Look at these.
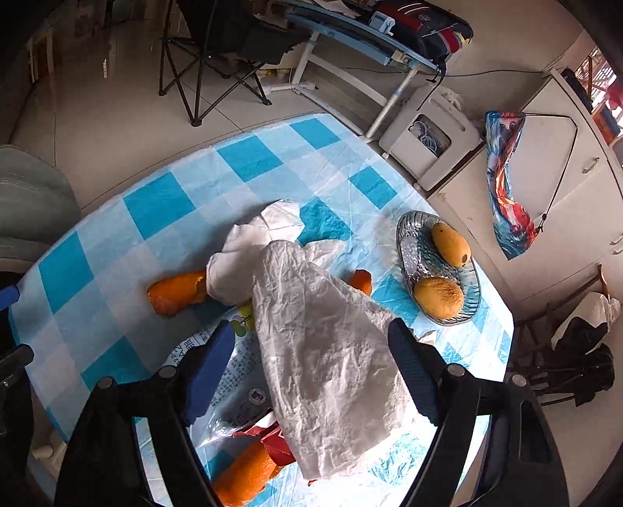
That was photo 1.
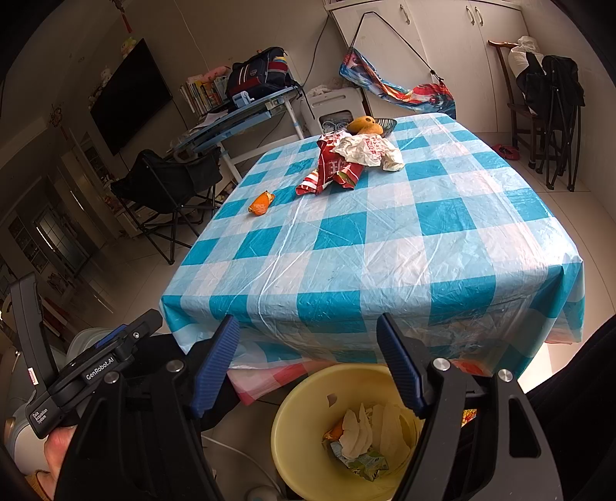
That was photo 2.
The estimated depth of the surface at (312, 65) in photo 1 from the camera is 1.155 m.
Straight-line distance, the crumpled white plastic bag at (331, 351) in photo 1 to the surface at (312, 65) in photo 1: 1.666 m.
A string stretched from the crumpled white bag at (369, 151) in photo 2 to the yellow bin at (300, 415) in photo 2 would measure 0.404 m.
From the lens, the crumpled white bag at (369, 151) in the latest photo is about 0.286 m away.
